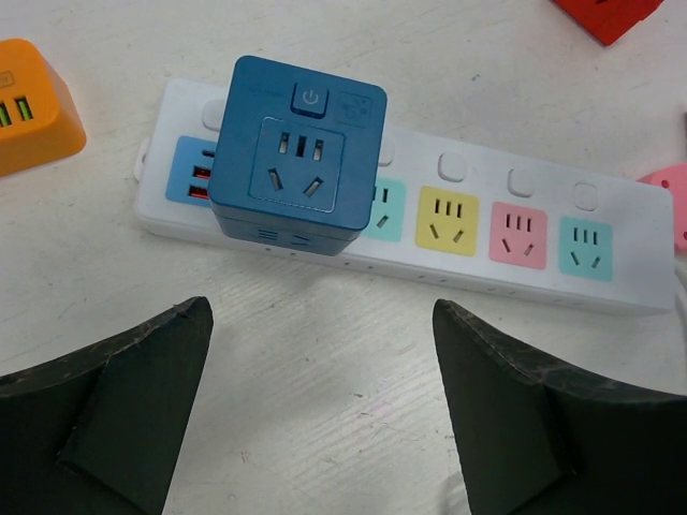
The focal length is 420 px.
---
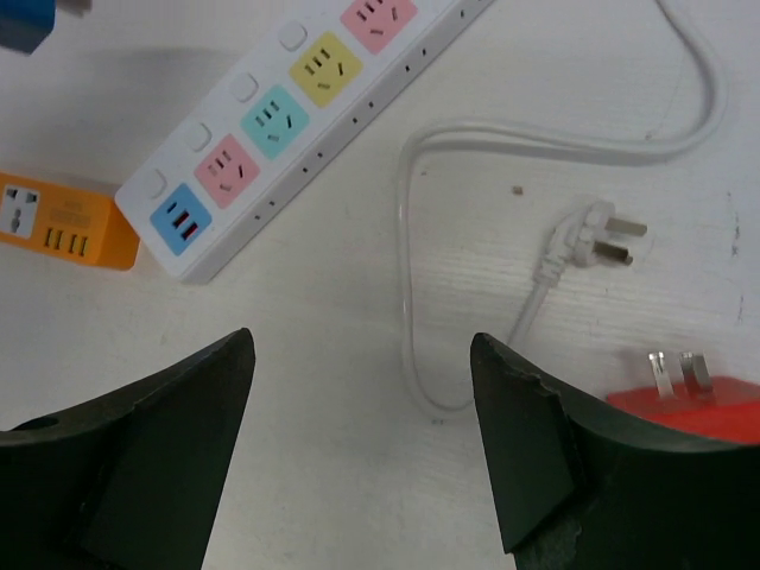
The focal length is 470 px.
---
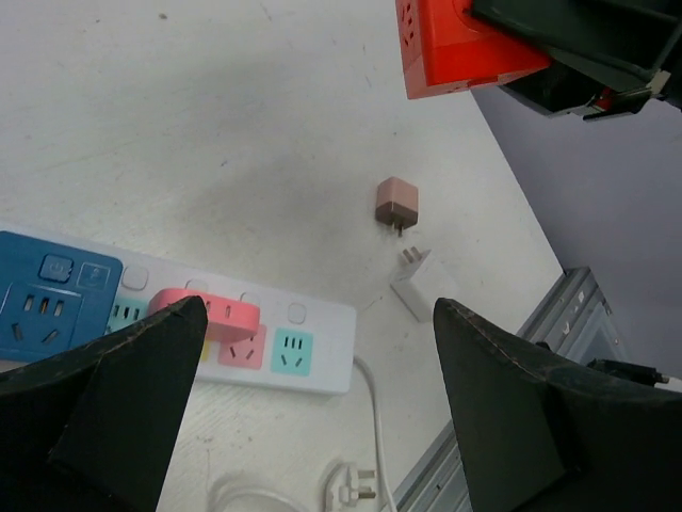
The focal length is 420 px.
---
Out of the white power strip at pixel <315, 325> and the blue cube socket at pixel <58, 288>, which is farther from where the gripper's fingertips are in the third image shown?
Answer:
the white power strip
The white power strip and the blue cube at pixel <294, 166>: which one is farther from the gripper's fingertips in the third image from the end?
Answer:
the white power strip
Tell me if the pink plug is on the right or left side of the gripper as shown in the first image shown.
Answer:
right
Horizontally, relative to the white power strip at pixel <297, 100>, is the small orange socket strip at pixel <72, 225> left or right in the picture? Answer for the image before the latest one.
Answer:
left
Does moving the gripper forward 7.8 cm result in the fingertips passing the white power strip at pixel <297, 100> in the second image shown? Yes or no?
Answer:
no
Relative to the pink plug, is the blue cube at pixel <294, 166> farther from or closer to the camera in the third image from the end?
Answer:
closer
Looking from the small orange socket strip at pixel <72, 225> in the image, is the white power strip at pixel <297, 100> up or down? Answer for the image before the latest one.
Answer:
up
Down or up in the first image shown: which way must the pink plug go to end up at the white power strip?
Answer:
down
